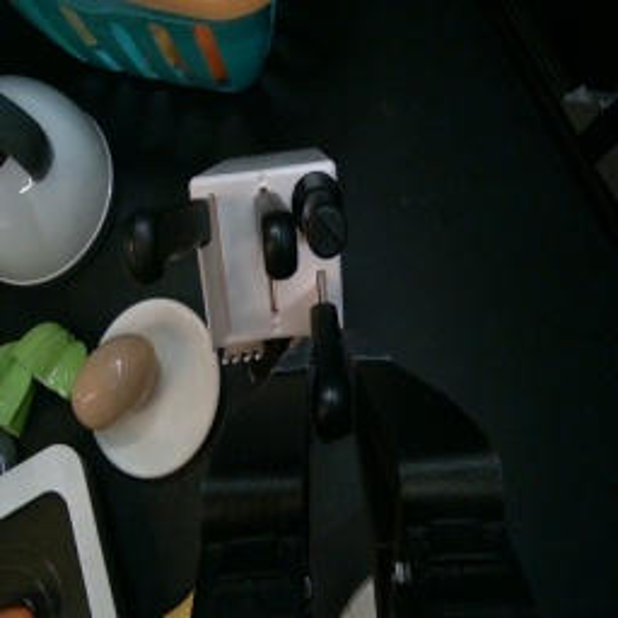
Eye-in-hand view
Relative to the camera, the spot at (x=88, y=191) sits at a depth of 27.3 cm.
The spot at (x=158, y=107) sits 30.5 cm from the camera.
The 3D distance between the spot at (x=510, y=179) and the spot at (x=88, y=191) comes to 32.0 cm.
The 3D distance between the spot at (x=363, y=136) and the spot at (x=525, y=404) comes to 19.3 cm.
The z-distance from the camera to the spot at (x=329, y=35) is 31.8 cm.
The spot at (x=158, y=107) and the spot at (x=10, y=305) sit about 15.9 cm from each other.
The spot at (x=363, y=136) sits 30.3 cm from the camera.
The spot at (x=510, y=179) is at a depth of 29.6 cm.
